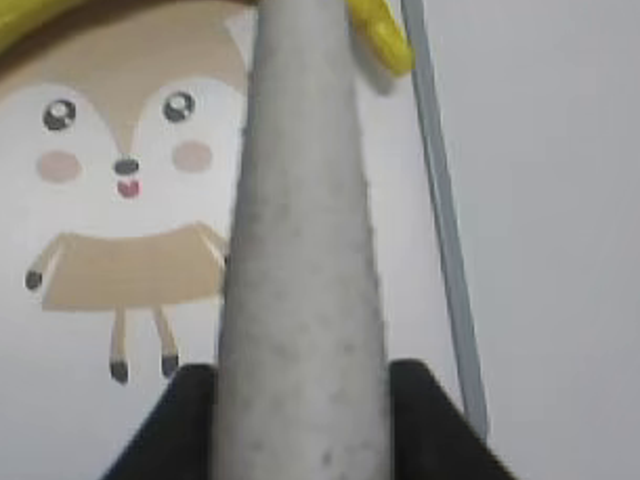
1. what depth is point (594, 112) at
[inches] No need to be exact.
Somewhere near 15 in.
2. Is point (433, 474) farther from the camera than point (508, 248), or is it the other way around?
point (508, 248)
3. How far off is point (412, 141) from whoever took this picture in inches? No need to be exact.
I'd say 14 in.
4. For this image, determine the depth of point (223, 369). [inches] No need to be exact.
Estimated at 4 in.
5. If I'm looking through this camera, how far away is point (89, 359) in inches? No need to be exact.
Roughly 13 in.
